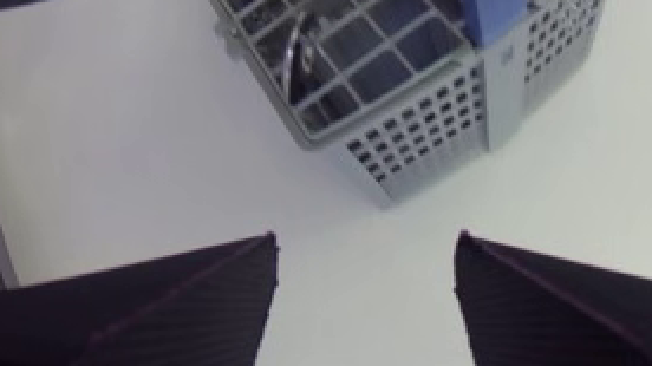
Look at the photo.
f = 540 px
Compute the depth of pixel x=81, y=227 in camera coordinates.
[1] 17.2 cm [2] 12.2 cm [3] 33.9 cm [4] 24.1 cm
[3]
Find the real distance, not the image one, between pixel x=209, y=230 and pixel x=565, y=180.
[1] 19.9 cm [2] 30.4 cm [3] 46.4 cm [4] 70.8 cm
[1]
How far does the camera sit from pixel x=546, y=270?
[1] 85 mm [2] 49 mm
[1]
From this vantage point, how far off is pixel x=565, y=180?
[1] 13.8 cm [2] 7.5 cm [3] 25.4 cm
[3]
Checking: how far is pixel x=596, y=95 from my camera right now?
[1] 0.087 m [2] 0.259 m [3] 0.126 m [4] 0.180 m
[2]
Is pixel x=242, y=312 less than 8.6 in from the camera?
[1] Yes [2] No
[1]
